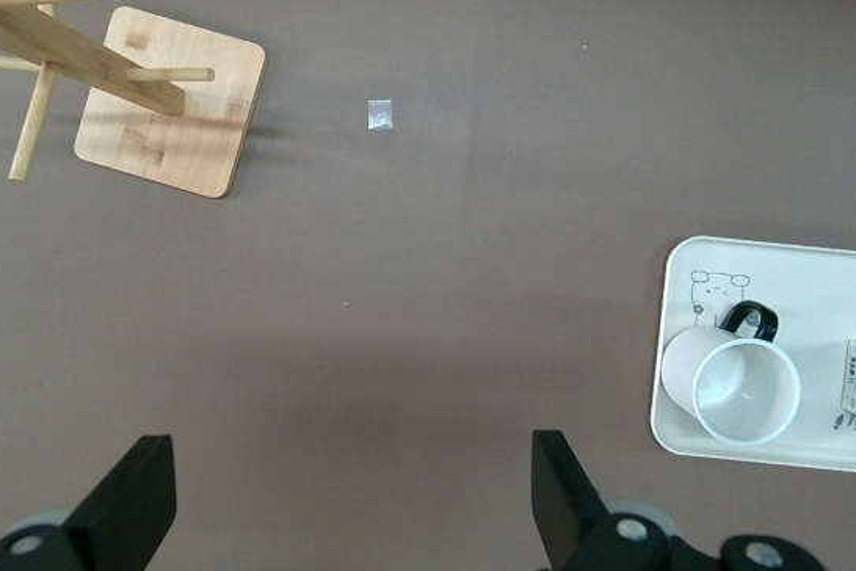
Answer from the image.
From what you can see, is the cup narrow enough to fit between fingers opened to 7 centimetres?
A: No
B: Yes
A
For the tray located at (831, 295) to reach the location of the cup located at (729, 378), what distances along the camera's left/right, up/down and forward/back are needed?
A: 11.3 centimetres to the left; 8.0 centimetres down; 1.6 centimetres back
B: 11.3 centimetres to the right; 8.0 centimetres up; 1.6 centimetres back
C: 11.3 centimetres to the left; 8.0 centimetres up; 1.6 centimetres back
D: 11.3 centimetres to the right; 8.0 centimetres down; 1.6 centimetres back
A
camera frame: the location of the tray located at (831, 295) relative to the black loop handle located at (747, 308), as left/right, up/down, forward/back distances?
A: 10.8 centimetres to the right; 0.7 centimetres up; 3.7 centimetres forward
B: 10.8 centimetres to the left; 0.7 centimetres up; 3.7 centimetres forward
A
